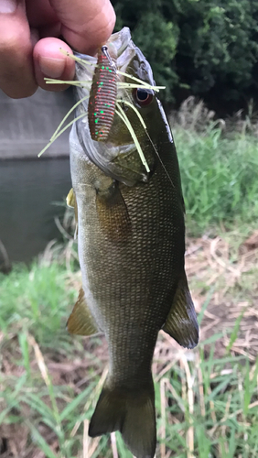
* **nearer the camera, the fishing lure near (x=106, y=98) or the spot at pixel (x=78, y=28):** the fishing lure near (x=106, y=98)
* **est. distance the spot at pixel (x=126, y=80) to the fishing lure near (x=106, y=98):** 30mm
* **the spot at pixel (x=162, y=124) → the spot at pixel (x=78, y=28) length:** 66mm
